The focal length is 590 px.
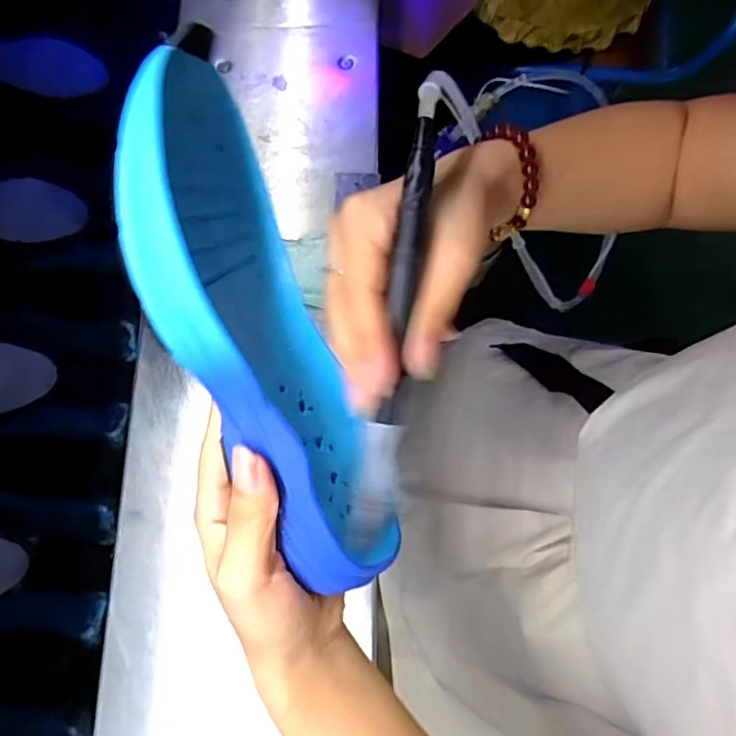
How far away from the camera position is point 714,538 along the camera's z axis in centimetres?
22.2

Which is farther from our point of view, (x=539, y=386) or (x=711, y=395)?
(x=539, y=386)

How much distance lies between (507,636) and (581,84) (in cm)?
42.5

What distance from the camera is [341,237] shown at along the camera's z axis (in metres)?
0.240

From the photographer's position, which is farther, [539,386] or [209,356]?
[539,386]

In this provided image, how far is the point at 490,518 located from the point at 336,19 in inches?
23.29

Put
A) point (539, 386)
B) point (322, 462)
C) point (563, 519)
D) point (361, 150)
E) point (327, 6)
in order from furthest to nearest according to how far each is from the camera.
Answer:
point (327, 6) > point (361, 150) > point (539, 386) > point (563, 519) > point (322, 462)

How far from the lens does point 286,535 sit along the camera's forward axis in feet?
0.805

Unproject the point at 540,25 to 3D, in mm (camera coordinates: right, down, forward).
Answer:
(241, -482, 821)

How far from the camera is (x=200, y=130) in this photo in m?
0.249

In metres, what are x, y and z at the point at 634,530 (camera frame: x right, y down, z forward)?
(0.119, 0.073, 0.275)

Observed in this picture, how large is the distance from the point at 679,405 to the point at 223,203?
228mm

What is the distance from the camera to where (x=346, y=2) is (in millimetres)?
693

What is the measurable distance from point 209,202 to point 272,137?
1.364 feet

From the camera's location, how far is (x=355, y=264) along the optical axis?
0.773ft

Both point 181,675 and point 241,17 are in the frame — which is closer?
point 181,675

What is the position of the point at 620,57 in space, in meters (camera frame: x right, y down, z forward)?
(0.415, -0.514, 0.976)

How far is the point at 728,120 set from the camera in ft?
1.063

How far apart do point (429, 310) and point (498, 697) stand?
14.15 inches

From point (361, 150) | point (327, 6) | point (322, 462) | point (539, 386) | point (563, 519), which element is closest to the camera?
point (322, 462)

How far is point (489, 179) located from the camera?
27.8cm

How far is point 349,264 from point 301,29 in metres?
0.568

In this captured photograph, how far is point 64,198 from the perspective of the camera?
0.634 metres
